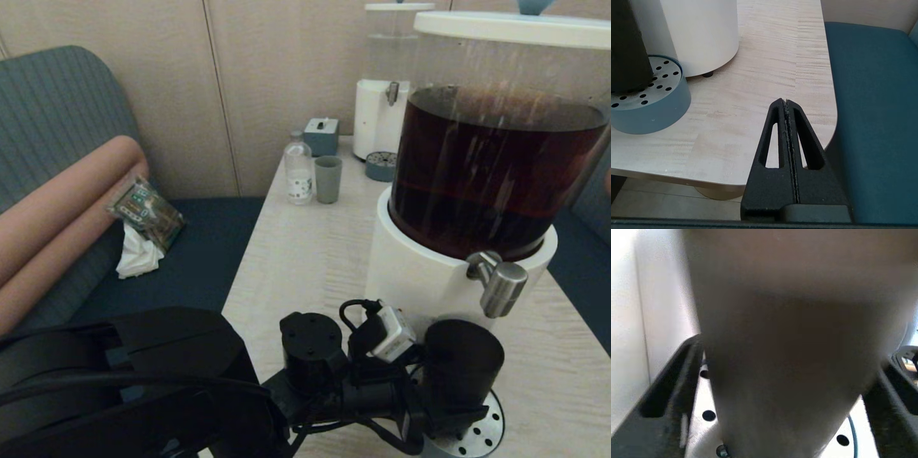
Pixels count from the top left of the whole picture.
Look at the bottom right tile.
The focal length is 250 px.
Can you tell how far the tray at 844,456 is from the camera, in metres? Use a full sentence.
The estimated depth of the tray at 844,456 from the camera is 0.152 m.
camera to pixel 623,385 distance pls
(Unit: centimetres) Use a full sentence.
Pixel 623,385 has a depth from the camera of 11.7 cm.
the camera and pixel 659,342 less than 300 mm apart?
yes
